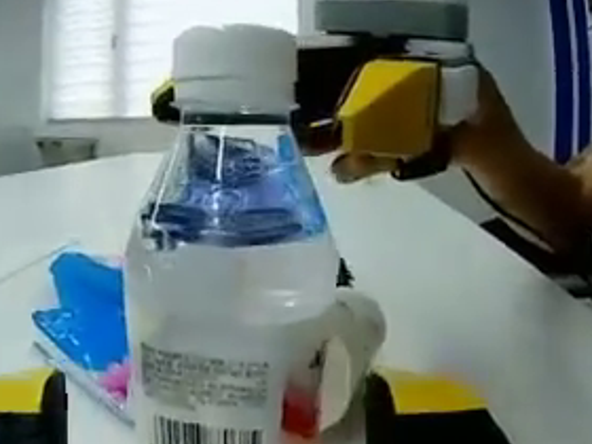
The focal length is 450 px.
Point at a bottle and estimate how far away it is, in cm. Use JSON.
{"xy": [231, 256], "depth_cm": 9.3}
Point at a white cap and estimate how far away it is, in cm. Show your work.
Position in the image: (231, 66)
Edge pixels: (174, 68), (294, 68)
Apparent span = 294 - 174 = 120 px
True span ≈ 2.9 cm
Depth = focal length * true span / apparent span = 450 * 2.9 / 120 = 10.9 cm
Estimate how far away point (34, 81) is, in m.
2.721
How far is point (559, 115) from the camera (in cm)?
200.6
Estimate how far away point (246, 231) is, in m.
0.094
